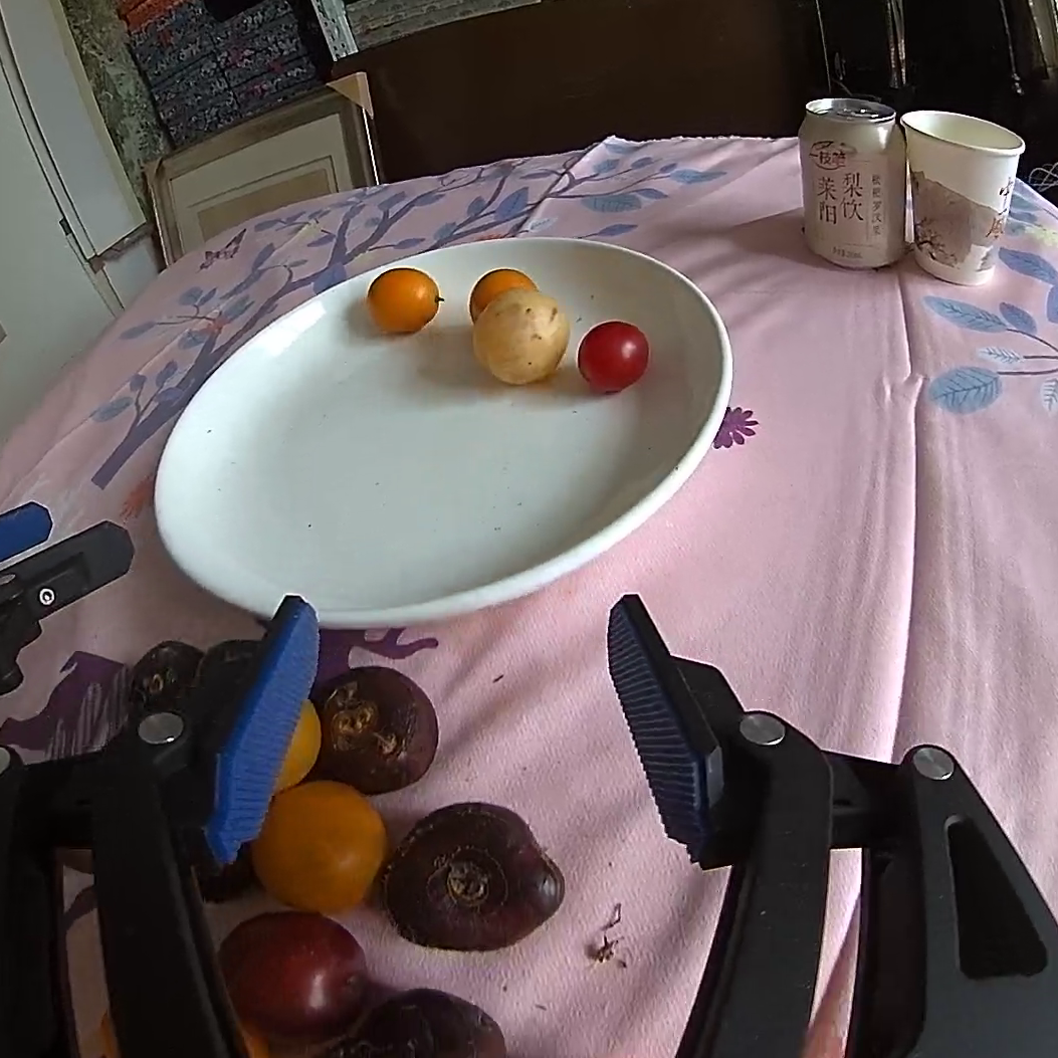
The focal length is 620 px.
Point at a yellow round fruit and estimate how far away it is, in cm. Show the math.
Position in the image: (519, 336)
Edge pixels: (492, 373), (553, 300)
Apparent span = sqrt((553 - 492)**2 + (373 - 300)**2) = 95 px
Actual span ~ 4.1 cm
Distance from the camera = focal length * actual span / apparent span = 620 * 4.1 / 95 = 26.8 cm
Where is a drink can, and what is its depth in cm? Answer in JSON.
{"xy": [854, 159], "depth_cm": 25.0}
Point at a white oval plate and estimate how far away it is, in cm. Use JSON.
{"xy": [352, 467], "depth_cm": 27.5}
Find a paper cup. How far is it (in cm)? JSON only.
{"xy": [961, 159], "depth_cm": 20.5}
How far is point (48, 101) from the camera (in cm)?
104.8
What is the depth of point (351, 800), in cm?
14.3
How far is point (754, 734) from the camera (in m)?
0.072
